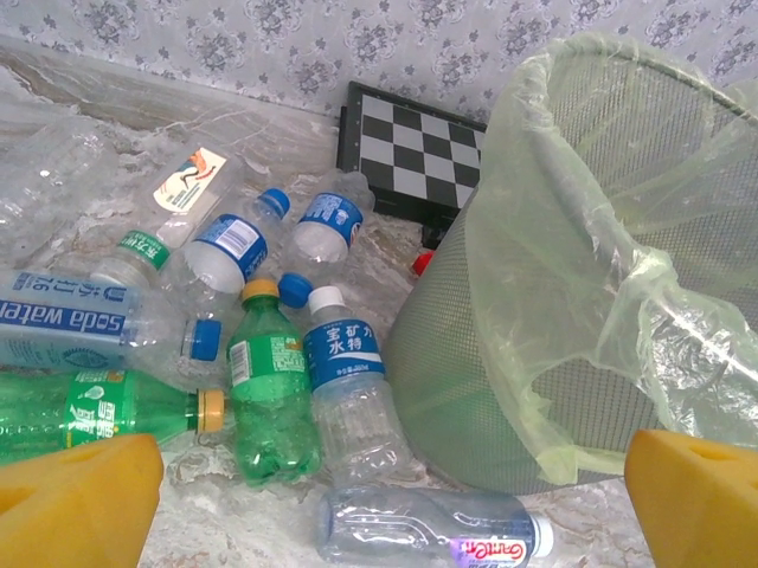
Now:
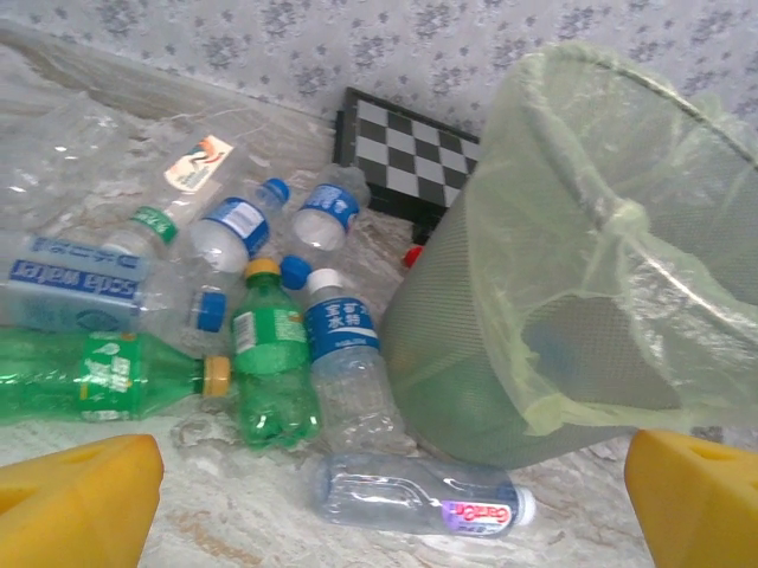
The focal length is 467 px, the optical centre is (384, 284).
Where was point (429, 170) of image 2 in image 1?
[439, 168]
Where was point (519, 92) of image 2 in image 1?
[518, 112]
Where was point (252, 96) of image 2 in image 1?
[252, 96]
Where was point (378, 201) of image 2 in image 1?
[385, 205]
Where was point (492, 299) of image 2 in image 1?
[494, 344]
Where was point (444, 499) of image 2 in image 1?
[454, 537]
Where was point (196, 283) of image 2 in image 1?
[188, 311]
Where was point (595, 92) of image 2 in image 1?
[613, 86]
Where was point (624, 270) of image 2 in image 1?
[648, 334]
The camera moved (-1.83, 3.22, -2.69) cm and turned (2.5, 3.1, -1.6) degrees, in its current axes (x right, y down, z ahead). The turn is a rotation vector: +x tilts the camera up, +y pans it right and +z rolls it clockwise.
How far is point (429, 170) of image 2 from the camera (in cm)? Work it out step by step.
In image 1: (439, 168)
Lens distortion: small
Corrected for the turn = (439, 168) rotated by (-2.5, -3.1, 1.6) degrees = (416, 191)
Parallax in y = 191 - 170 = 21 px
Pixels from centre = 191 - 284 = -93 px
Depth = (focal length · move down - pixels from centre · move ahead) / parallax = (467 · 3.22 - (-93) · (-2.69)) / 21 = (1503.74 - 250.17) / 21 = 1253.57 / 21 = 59.7 cm
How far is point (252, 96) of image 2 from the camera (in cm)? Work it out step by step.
In image 1: (252, 96)
Lens distortion: small
Corrected for the turn = (252, 96) rotated by (-2.5, -3.1, 1.6) degrees = (232, 112)
Parallax in x = 232 - 252 = -20 px
Pixels from centre = 232 - 384 = -152 px
Depth = (focal length · move right - pixels from centre · move ahead) / parallax = (467 · (-1.83) - (-152) · (-2.69)) / (-20) = (-854.61 - 408.88) / (-20) = -1263.49 / (-20) = 63.2 cm
